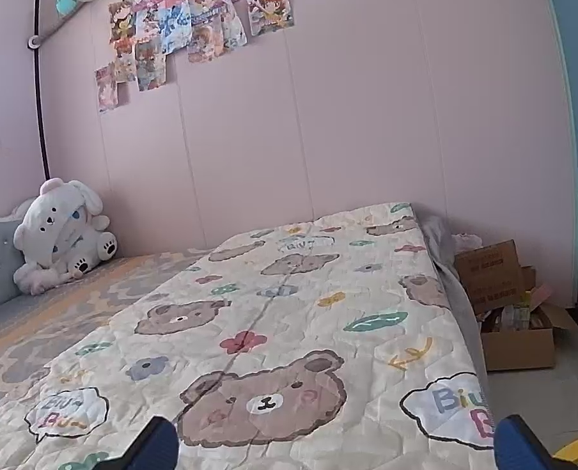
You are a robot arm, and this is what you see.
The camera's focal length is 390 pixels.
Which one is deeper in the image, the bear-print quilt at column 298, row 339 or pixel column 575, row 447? bear-print quilt at column 298, row 339
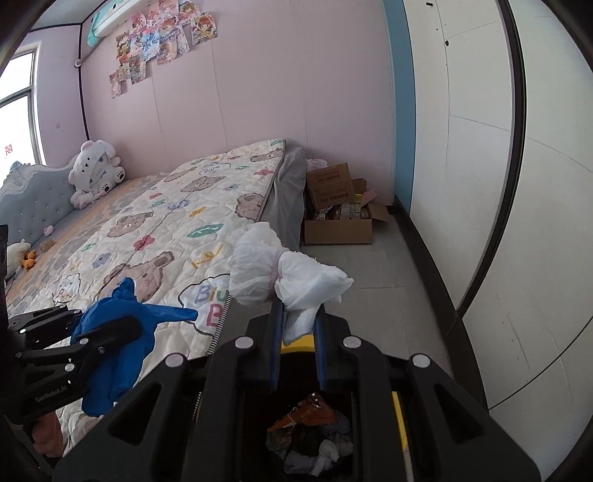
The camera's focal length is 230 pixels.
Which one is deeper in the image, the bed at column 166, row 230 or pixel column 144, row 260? bed at column 166, row 230
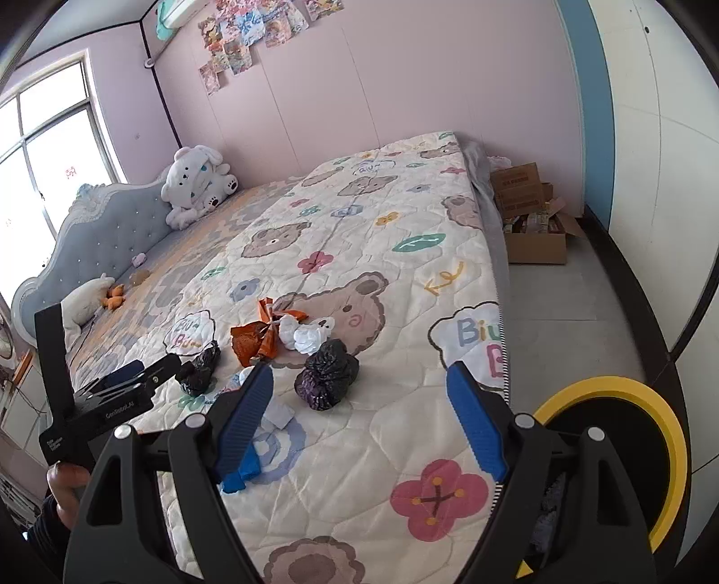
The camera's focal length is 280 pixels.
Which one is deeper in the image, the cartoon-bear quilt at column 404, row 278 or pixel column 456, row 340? cartoon-bear quilt at column 404, row 278
